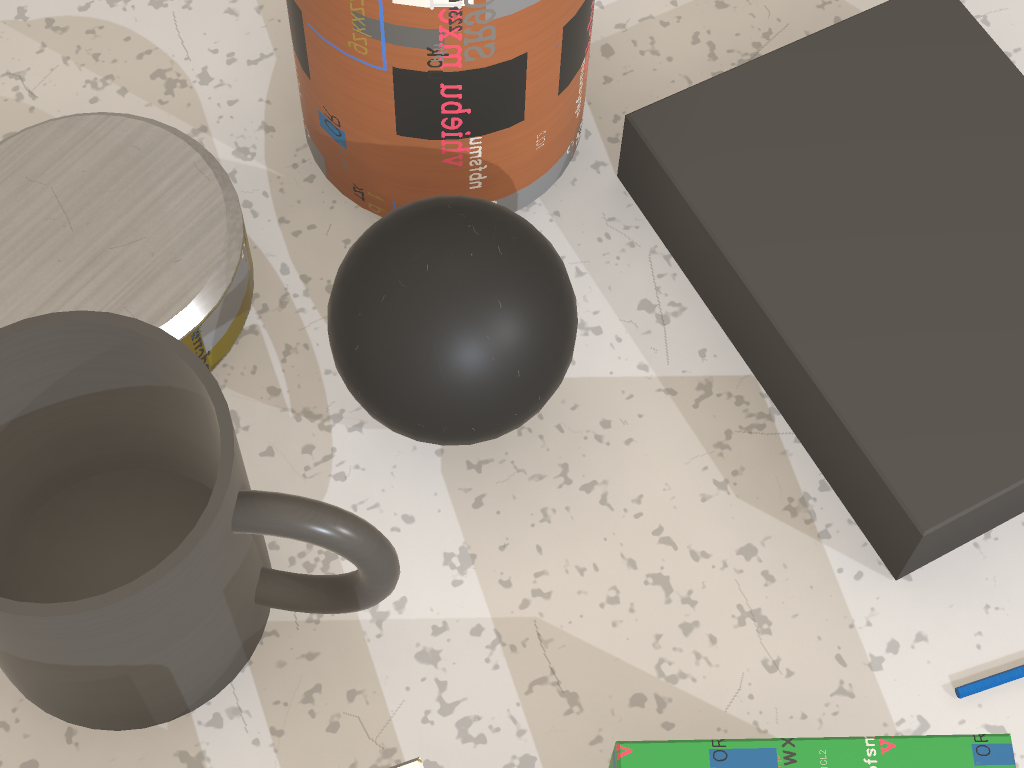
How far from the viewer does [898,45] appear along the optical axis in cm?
50.0

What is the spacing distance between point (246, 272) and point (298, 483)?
0.06m

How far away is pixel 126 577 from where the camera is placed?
44.5 centimetres

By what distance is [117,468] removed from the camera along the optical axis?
45.9 cm

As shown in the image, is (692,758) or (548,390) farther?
(548,390)

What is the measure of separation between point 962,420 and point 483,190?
0.15m

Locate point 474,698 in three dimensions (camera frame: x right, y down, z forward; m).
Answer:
(-0.010, 0.081, 0.436)

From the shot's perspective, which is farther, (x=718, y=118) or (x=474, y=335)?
(x=718, y=118)

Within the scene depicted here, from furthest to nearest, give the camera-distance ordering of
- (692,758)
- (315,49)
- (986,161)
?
(986,161) > (315,49) > (692,758)

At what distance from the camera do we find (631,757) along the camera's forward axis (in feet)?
1.17

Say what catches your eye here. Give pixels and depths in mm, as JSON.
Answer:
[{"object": "ball", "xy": [452, 320], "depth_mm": 417}]

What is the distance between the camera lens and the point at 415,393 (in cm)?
42.4

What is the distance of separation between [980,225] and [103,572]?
0.26 meters

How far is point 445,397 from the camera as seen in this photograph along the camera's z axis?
1.391ft

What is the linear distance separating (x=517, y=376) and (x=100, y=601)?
0.399 feet

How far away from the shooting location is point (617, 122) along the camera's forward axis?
0.52 metres

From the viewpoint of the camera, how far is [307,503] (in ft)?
1.25

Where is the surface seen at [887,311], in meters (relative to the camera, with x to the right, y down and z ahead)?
(0.102, -0.020, 0.456)
